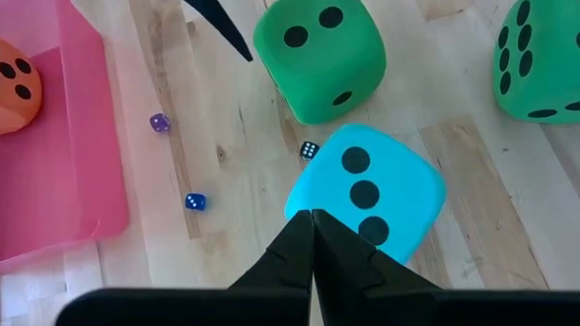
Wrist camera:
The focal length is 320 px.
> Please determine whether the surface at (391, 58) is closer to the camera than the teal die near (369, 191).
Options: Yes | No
No
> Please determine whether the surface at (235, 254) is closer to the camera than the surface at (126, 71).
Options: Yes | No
Yes
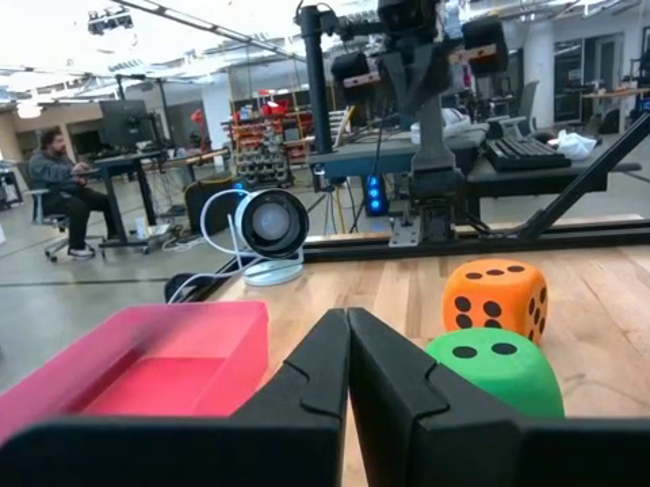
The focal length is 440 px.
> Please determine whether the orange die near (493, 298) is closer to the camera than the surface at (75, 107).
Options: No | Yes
Yes
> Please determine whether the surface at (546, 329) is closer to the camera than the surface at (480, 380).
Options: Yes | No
No
